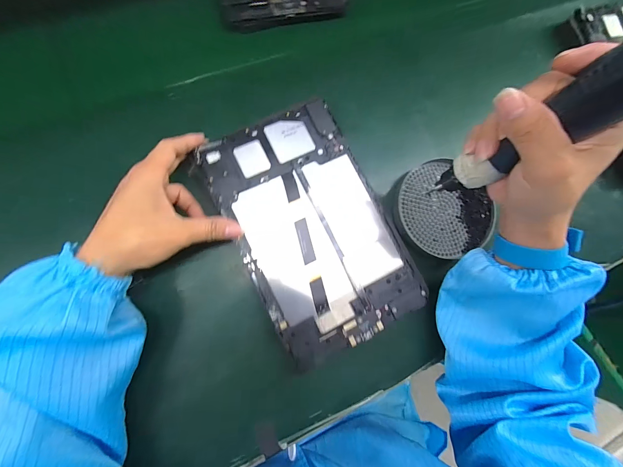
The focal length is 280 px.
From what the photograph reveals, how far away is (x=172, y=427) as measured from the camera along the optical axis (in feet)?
0.873

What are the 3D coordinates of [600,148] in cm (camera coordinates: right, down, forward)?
(17.8, -5.3, 17.4)

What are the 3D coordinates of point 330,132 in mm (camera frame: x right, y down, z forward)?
(20, -105, 295)

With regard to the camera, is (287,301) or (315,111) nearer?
(287,301)

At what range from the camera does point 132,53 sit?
1.214ft

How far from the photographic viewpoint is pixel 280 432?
0.271m

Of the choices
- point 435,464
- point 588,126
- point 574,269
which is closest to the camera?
point 588,126

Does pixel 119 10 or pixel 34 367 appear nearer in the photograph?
pixel 34 367

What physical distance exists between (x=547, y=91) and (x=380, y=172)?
166mm

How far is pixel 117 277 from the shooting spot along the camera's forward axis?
0.213m

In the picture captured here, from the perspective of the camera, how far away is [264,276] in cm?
26.7

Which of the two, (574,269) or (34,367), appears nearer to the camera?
(34,367)

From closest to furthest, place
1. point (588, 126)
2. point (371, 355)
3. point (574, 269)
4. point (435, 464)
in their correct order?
point (588, 126), point (574, 269), point (435, 464), point (371, 355)

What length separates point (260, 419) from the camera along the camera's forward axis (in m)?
0.274

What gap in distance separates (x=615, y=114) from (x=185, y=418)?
0.392m

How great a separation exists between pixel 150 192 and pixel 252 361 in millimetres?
183

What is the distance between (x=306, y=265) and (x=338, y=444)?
20.6cm

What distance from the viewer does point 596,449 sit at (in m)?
0.230

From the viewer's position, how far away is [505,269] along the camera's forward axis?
0.238 metres

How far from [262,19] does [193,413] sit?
1.399 feet

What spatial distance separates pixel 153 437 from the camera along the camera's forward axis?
0.860 feet

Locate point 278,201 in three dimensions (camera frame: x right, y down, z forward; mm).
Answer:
(-33, -32, 281)

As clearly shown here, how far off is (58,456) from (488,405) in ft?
1.110
